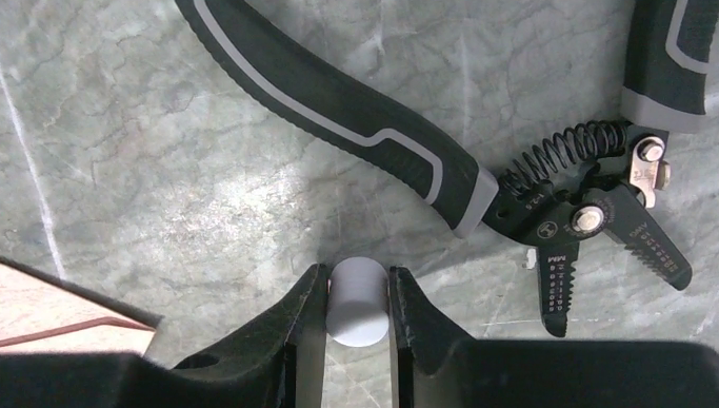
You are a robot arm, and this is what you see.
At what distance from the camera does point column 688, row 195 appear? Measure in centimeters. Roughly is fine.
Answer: Estimated at 14 cm.
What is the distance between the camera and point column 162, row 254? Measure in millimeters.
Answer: It's 152 mm away.
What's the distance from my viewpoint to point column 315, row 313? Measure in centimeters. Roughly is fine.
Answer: About 12 cm from the camera.
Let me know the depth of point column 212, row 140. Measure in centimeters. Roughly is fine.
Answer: I'd say 13 cm.
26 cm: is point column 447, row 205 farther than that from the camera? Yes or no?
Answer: No
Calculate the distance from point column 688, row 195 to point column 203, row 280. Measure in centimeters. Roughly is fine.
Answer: Roughly 16 cm in a straight line.
